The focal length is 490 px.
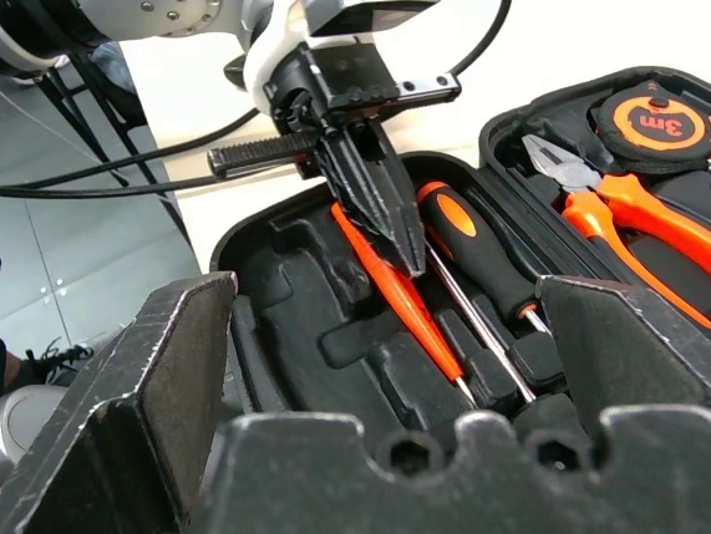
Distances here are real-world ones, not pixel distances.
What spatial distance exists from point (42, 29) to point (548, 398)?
0.901ft

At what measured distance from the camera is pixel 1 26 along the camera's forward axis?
22.6 cm

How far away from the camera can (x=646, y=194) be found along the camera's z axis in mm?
231

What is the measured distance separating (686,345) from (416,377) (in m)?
0.137

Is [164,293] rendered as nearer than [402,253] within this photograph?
Yes

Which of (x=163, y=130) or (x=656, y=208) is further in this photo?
(x=163, y=130)

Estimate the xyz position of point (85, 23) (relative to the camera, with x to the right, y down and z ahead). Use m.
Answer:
(-0.126, -0.114, 0.230)

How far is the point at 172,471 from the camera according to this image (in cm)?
6.4

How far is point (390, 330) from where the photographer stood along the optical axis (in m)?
0.224

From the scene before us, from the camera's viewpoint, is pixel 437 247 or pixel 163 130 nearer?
pixel 437 247

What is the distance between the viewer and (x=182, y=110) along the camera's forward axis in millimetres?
381

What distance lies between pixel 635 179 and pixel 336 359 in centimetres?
16.6

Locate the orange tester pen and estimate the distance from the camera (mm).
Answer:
[399, 289], 217 mm

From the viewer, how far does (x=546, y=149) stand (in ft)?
0.859

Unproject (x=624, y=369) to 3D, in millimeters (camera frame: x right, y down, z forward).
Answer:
(39, 15, 72)

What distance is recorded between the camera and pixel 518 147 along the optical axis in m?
0.275

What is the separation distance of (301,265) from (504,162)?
12.5 centimetres

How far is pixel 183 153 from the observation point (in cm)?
34.5
